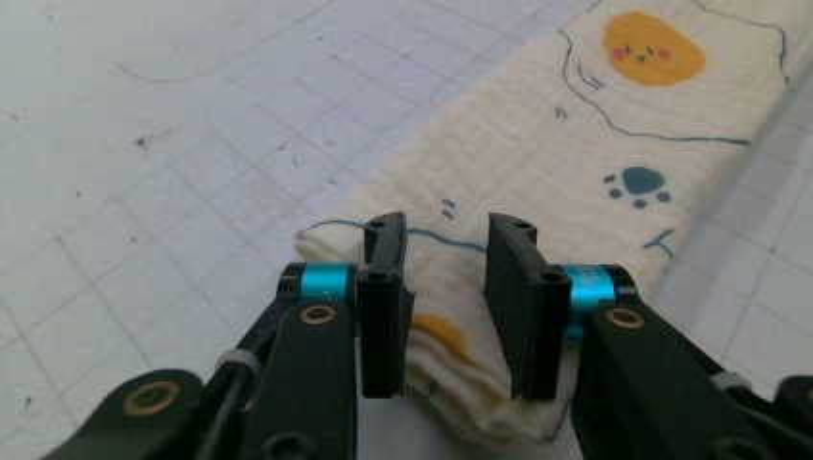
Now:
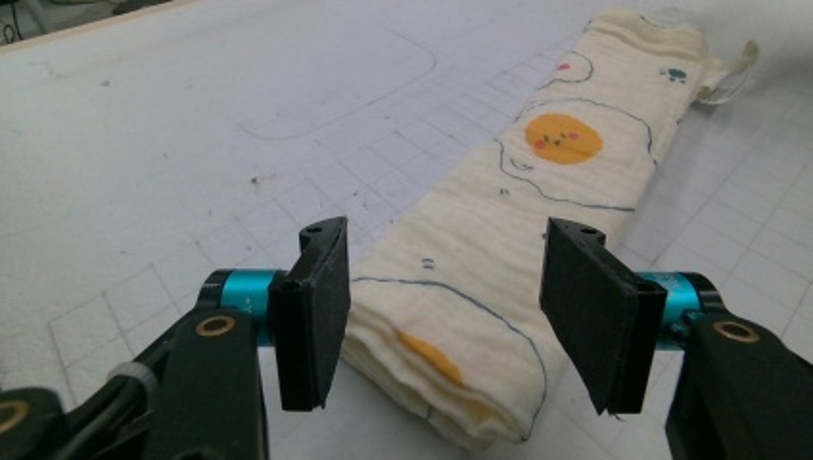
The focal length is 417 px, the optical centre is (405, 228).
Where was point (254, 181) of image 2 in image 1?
[140, 142]
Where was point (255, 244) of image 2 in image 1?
[143, 233]
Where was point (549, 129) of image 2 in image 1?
moved
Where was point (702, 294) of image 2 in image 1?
on the gripper
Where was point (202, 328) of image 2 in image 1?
on the gripper
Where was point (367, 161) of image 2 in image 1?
[296, 101]
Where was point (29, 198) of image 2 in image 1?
out of view
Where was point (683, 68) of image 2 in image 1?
out of view
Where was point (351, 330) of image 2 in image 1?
hidden
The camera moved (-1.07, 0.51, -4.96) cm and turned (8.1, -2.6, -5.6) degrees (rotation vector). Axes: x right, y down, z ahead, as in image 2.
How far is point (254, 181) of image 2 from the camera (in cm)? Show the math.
In image 1: (140, 142)
Lens distortion: small
Without the rotation = (140, 142) rotated by (-8.1, 2.6, 5.6) degrees = (178, 180)
Disparity in x = 178 - 254 = -76 px
Pixels from centre = 178 - 405 = -227 px
Depth = (focal length × move right - pixels from centre × move ahead) / disparity = (417 × (-1.07) - (-227) × (-4.96)) / (-76) = (-446.19 - 1125.92) / (-76) = -1572.11 / (-76) = 20.7 cm
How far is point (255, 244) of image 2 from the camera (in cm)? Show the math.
In image 1: (143, 233)
Lens distortion: small
Without the rotation = (143, 233) rotated by (-8.1, 2.6, 5.6) degrees = (165, 267)
Disparity in x = 165 - 255 = -90 px
Pixels from centre = 165 - 405 = -240 px
Depth = (focal length × move right - pixels from centre × move ahead) / disparity = (417 × (-1.07) - (-240) × (-4.96)) / (-90) = (-446.19 - 1190.4) / (-90) = -1636.59 / (-90) = 18.2 cm
